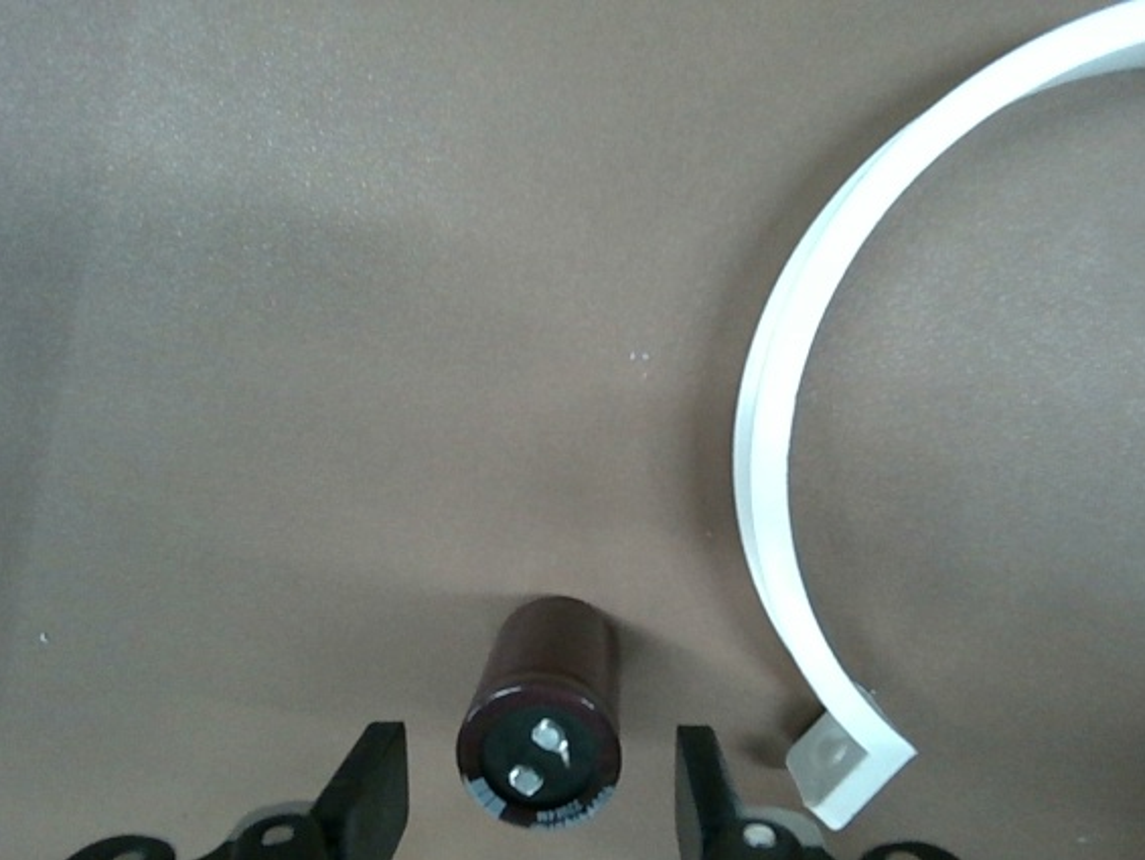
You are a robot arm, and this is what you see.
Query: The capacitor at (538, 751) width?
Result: 1.0 inches
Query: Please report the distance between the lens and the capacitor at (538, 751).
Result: 5.5 inches
